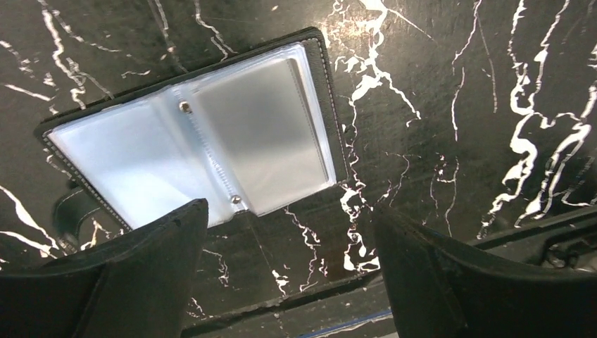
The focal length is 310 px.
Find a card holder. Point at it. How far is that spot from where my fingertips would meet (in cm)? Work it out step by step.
Where the fingertips would meet: pixel (288, 208), depth ~ 14.9 cm
Card holder: pixel (222, 137), depth ~ 17.1 cm
Ahead = object depth - fingertip depth = 17.1 - 14.9 = 2.2 cm
Right of the fingertips ~ -3.7 cm
Down from the fingertips ~ -3.7 cm
Total distance = sqrt(ahead**2 + right**2 + down**2) = sqrt(2.2**2 + (-3.7)**2 + (-3.7)**2) = 5.7 cm
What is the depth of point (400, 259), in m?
0.111
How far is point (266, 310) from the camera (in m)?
0.306
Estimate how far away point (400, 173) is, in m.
0.224
